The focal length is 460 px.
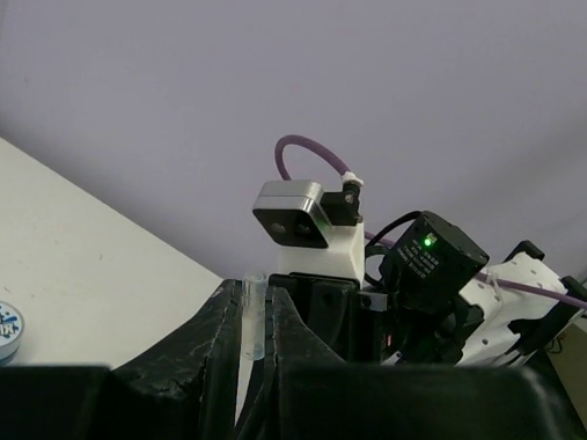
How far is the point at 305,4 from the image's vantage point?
650mm

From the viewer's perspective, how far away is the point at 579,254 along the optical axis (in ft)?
2.257

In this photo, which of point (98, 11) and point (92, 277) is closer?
point (92, 277)

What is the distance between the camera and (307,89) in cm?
68.8

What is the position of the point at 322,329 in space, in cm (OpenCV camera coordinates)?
(1.6, 6.2, 25.6)

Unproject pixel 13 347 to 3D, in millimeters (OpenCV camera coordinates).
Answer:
(-266, 121, 410)

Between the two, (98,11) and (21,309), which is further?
(98,11)

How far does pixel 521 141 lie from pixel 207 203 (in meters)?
0.490

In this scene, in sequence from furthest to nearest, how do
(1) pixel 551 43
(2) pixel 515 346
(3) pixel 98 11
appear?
(3) pixel 98 11
(1) pixel 551 43
(2) pixel 515 346

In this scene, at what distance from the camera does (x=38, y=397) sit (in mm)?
31

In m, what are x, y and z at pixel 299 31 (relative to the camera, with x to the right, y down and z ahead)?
(0.007, -0.268, 0.664)

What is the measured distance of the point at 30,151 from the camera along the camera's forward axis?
2.700 ft

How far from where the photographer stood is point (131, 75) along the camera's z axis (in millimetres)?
735

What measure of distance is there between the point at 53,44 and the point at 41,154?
198mm

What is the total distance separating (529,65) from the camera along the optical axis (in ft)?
2.029

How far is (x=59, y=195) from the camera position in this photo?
733 millimetres

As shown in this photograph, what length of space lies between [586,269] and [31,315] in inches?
30.35

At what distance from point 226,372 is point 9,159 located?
32.09 inches

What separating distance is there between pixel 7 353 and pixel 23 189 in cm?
37.4

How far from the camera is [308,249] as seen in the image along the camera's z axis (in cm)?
28.8

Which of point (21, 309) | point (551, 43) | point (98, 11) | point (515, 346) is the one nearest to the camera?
point (21, 309)

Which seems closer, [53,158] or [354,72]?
[354,72]

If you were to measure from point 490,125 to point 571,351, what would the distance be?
2.897 m
